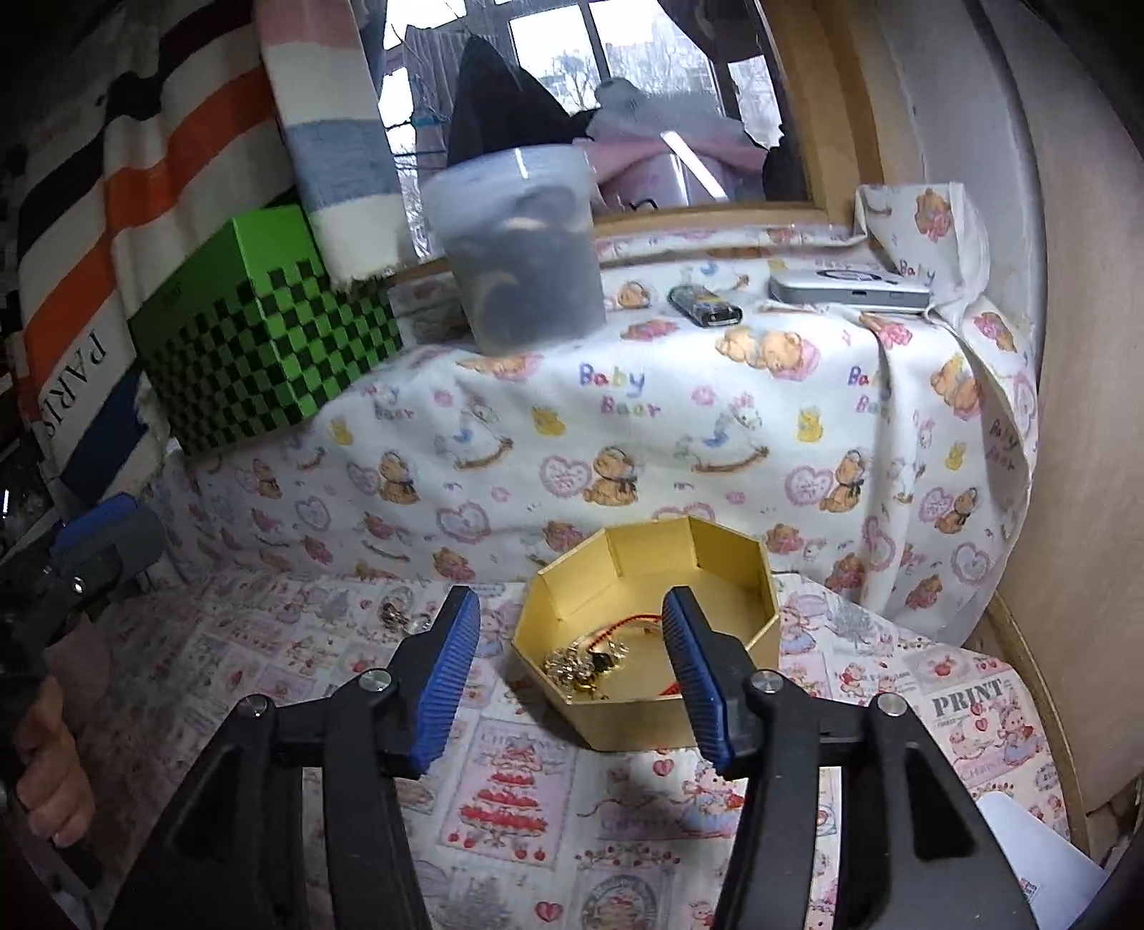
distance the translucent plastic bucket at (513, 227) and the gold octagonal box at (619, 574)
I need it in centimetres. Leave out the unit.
20.4
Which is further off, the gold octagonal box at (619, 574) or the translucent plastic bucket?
gold octagonal box
